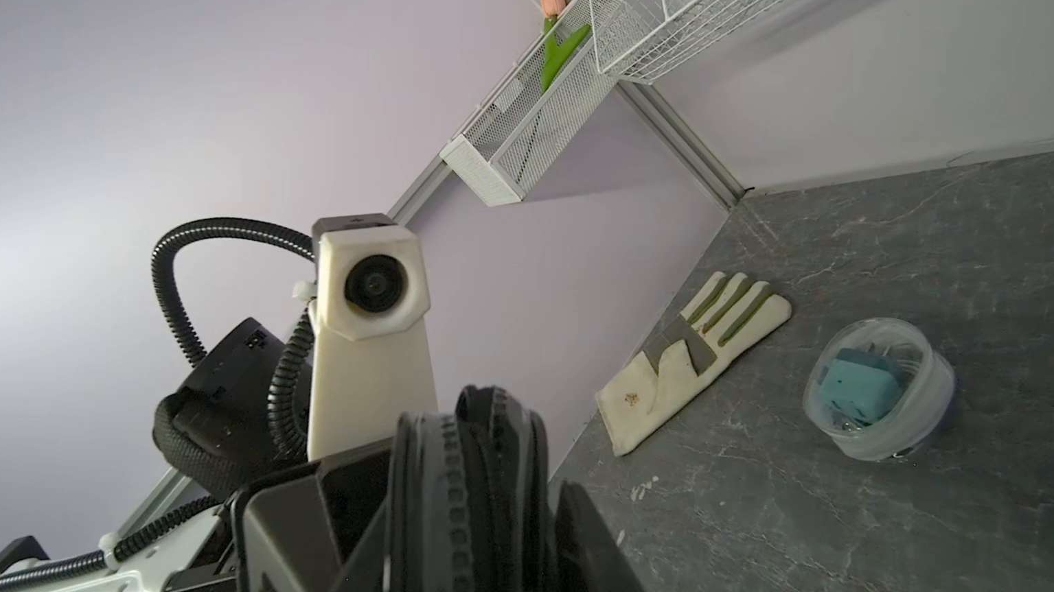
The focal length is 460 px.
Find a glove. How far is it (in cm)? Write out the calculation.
Position in the image: (733, 312)
Edges: (604, 420), (767, 282)
Apparent span = √((767 - 604)² + (420 - 282)²) = 214 px
Real span ≈ 25.7 cm
Depth = focal length · real span / apparent span = 460 · 25.7 / 214 = 55.2 cm
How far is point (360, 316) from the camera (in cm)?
13.4
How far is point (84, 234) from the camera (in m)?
0.590
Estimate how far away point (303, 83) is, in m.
0.642
